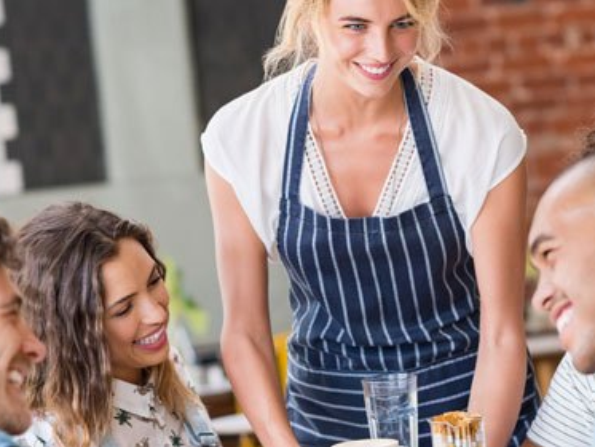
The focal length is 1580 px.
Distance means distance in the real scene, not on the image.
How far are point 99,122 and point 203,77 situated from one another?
1.66 ft

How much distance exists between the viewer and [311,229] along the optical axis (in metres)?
2.26

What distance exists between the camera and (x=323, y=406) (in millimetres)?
2294

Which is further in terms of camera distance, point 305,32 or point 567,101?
point 567,101

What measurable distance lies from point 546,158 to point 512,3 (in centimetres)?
66

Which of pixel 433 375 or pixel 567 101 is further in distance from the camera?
pixel 567 101

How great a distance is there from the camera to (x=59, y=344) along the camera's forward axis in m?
2.11

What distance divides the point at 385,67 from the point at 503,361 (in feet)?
1.44

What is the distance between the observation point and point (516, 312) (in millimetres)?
2212

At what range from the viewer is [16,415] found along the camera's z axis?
1474mm

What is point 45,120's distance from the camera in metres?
7.12

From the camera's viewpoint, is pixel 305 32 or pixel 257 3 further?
pixel 257 3

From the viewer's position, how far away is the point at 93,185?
715 cm

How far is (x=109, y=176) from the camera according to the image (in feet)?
23.5

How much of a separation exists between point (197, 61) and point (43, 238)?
499 centimetres

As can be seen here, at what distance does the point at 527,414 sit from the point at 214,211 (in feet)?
1.78

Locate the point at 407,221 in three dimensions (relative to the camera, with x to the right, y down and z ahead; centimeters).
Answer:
(16, 0, 225)

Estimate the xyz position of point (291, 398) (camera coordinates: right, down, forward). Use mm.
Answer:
(-10, 263, 2380)

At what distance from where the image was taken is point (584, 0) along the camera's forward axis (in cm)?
658

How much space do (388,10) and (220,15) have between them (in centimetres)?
501

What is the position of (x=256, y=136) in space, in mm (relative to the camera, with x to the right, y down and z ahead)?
(-59, -125, 2272)
